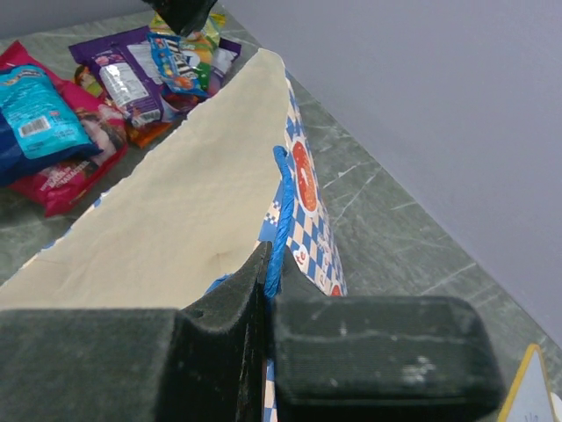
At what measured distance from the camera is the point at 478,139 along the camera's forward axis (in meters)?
0.515

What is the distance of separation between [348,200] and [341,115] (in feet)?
0.625

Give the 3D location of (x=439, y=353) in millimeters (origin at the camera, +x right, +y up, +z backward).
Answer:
(15, -14, -34)

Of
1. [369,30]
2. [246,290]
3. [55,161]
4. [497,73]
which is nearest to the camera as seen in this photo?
[246,290]

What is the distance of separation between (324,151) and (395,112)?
0.140 m

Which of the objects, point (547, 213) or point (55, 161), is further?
point (547, 213)

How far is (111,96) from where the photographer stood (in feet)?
1.604

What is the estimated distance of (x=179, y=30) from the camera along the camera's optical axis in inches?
14.19

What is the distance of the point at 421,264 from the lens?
1.901 feet

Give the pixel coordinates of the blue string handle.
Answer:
[285,206]

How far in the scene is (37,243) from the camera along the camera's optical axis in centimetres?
42.1

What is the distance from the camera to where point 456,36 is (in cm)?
46.8

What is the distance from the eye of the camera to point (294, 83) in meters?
0.708

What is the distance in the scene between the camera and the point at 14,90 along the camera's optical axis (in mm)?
415

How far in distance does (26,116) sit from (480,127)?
60.2 cm

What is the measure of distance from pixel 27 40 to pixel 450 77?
26.60 inches

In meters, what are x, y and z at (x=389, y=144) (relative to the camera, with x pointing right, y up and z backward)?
(0.188, 0.118, -0.636)

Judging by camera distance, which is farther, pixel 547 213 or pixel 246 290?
pixel 547 213
